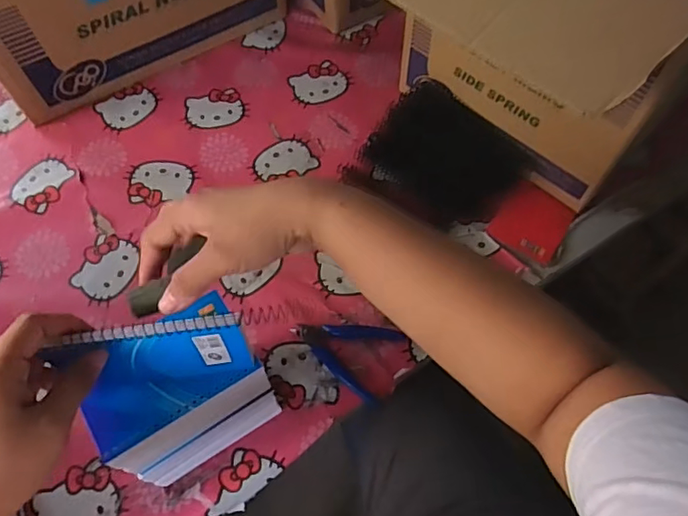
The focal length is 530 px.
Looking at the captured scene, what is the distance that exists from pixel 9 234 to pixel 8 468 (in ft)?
1.474

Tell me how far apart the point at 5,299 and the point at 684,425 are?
2.182 ft

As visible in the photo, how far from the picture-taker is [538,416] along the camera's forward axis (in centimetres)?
33.8

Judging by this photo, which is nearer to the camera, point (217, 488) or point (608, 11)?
point (608, 11)

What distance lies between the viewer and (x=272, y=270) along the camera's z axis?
627 millimetres

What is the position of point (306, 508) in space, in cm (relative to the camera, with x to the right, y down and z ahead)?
(-7.8, 51.4, 109.2)

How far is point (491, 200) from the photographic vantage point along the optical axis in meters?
0.652

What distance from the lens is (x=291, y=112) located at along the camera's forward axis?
2.446 ft

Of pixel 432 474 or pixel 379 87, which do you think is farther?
pixel 379 87

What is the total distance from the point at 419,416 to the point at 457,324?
234 millimetres

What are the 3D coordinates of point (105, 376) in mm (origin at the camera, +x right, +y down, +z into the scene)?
(-180, 90, 402)

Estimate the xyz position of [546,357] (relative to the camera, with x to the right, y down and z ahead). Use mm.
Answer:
(122, 60, 322)

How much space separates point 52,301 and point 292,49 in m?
0.481

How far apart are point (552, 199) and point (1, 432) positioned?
1.911 feet

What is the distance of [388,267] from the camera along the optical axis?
35.6 cm

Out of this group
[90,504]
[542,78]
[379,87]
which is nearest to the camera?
[542,78]

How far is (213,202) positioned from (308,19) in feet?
1.881

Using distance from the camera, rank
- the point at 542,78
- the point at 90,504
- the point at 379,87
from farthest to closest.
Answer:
the point at 379,87, the point at 90,504, the point at 542,78

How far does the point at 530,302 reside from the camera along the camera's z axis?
33.2 centimetres

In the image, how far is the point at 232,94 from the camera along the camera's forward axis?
0.763 meters

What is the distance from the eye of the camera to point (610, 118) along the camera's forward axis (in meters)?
0.534

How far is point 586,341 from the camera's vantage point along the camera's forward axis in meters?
0.320

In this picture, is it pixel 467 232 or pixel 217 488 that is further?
pixel 467 232
